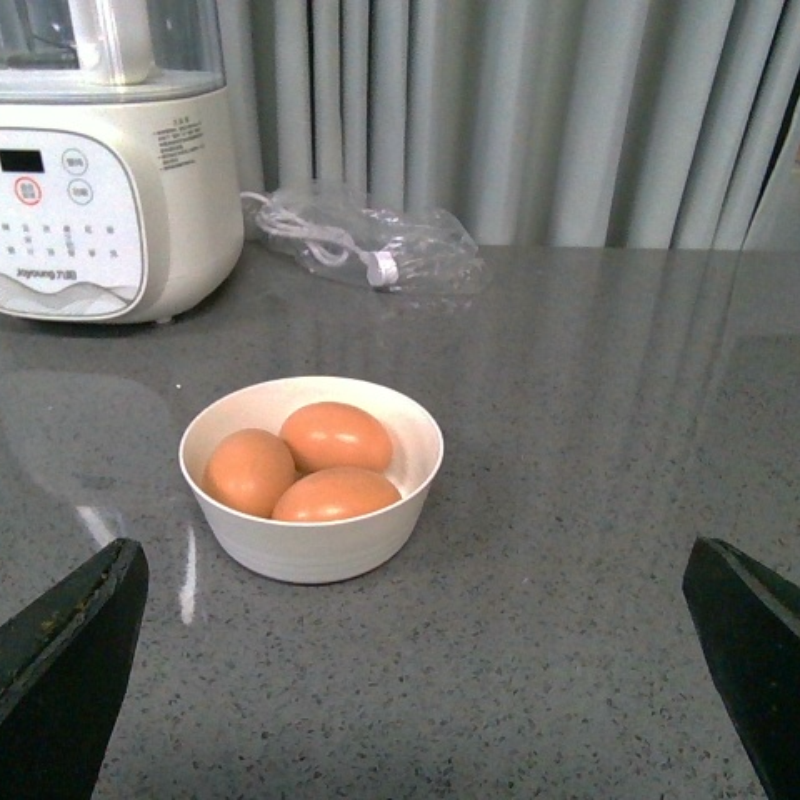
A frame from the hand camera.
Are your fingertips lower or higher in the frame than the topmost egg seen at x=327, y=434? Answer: lower
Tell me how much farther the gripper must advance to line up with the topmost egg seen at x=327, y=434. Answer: 8 inches
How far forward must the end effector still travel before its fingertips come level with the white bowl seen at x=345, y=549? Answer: 5 inches
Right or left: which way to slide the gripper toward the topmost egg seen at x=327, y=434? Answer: left
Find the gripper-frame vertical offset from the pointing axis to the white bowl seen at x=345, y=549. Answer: down 5 inches
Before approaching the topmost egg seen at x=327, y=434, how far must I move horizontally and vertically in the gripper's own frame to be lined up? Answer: left 1 inch and down 4 inches
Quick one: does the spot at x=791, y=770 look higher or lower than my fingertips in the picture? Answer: lower
